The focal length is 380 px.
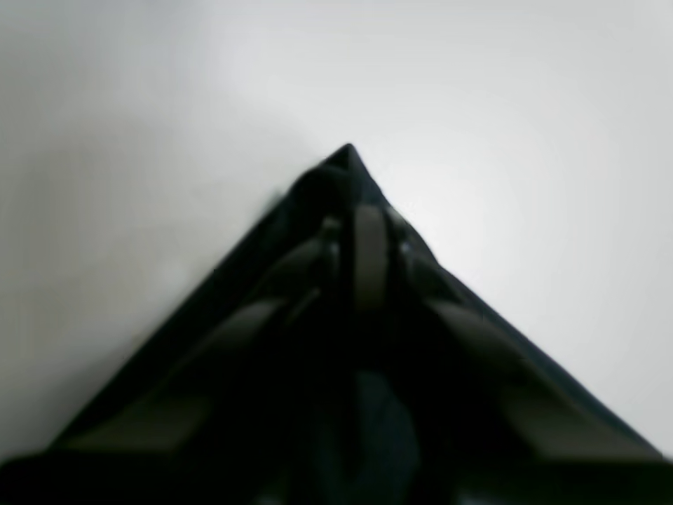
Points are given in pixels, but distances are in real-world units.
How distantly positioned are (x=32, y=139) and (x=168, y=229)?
4.8 centimetres

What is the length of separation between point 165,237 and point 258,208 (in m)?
0.030

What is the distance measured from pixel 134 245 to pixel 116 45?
0.070 m

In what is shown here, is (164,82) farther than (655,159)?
No

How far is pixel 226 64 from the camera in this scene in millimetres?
140

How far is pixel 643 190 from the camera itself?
0.176 m

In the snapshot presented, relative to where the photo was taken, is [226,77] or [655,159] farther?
[655,159]

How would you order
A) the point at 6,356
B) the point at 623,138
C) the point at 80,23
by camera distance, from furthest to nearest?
the point at 623,138, the point at 80,23, the point at 6,356

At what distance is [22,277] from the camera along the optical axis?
0.112m

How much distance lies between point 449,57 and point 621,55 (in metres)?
0.108

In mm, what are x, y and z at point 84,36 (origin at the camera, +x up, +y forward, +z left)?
(72, 131, 84)

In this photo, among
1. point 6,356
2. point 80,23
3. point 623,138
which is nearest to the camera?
point 6,356

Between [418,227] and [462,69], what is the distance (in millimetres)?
79

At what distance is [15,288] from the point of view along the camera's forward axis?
111 mm

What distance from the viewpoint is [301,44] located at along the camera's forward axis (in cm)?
15.0

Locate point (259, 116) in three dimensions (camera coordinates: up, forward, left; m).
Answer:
(0.049, 0.139, 0.027)

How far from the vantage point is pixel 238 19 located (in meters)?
0.146

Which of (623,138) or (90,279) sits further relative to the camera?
(623,138)

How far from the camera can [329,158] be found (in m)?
0.141

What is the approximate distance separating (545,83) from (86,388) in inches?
8.57

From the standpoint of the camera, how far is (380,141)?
14.8cm

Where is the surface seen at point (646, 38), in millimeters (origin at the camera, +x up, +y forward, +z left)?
(119, 203, -173)

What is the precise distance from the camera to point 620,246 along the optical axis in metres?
0.165
